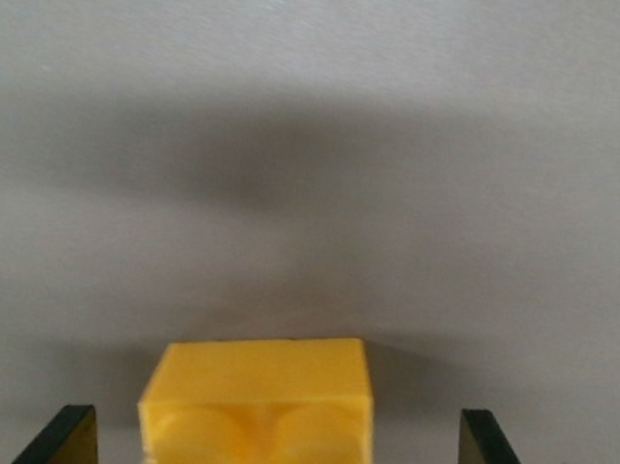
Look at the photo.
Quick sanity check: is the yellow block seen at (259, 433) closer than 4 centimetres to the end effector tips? Yes
